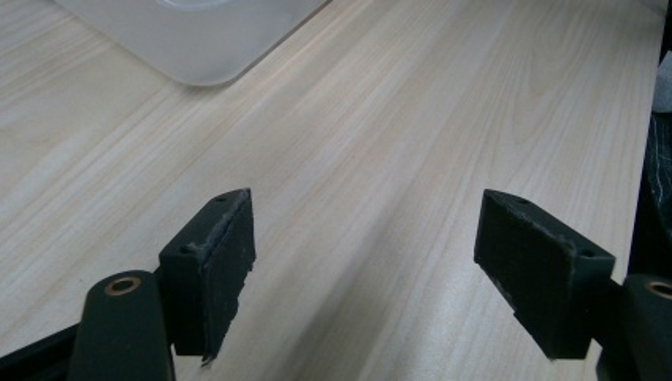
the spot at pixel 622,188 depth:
18.2 cm.
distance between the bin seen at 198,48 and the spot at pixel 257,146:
4.6 cm.
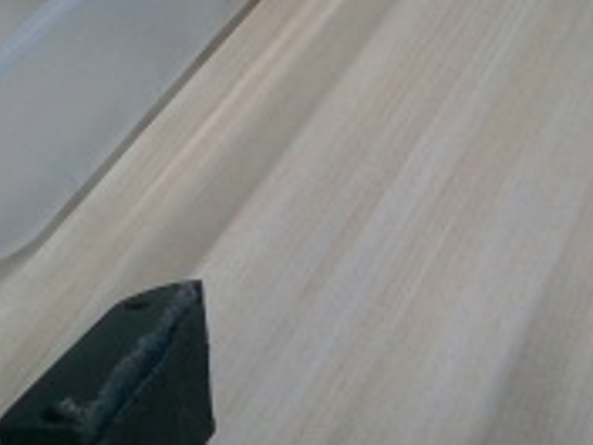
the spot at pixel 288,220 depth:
16.4 cm.
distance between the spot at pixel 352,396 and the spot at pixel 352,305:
2.0 cm.
